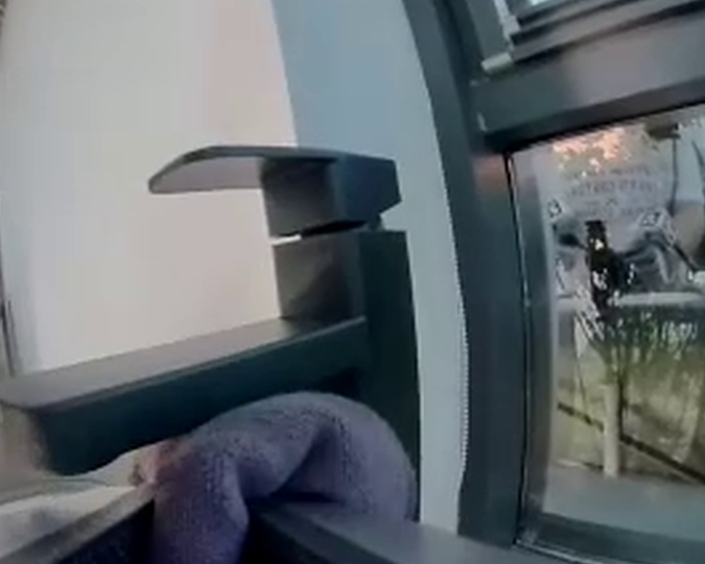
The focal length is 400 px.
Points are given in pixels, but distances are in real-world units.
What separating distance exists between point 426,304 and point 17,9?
7.053 feet

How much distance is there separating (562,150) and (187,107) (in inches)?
17.63

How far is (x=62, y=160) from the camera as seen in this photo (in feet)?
2.380

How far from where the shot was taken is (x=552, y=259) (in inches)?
21.75

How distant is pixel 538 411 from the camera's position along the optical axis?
1.862 ft

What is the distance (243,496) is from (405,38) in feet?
1.568

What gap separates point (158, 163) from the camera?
418 millimetres

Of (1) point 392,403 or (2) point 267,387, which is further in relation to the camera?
(1) point 392,403

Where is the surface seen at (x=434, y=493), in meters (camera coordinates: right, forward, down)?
(0.098, 0.418, 0.221)

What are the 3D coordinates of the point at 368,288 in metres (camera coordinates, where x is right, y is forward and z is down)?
(0.006, 0.142, 0.002)

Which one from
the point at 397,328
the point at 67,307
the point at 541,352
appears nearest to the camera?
the point at 397,328

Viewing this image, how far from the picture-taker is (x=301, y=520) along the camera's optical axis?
83 millimetres

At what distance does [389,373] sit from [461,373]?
32.7 centimetres

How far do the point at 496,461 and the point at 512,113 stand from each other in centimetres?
40.8

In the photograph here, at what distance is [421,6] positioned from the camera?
44.3 centimetres

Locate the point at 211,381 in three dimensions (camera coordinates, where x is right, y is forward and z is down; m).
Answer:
(-0.033, 0.090, 0.024)

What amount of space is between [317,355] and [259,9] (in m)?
0.290

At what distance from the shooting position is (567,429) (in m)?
0.575

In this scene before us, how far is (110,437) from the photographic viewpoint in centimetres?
7.1

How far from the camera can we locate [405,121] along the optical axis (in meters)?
0.400

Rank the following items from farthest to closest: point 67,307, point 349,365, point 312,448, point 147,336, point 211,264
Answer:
point 67,307
point 147,336
point 211,264
point 349,365
point 312,448

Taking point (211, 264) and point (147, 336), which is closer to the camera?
point (211, 264)

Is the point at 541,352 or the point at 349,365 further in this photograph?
the point at 541,352
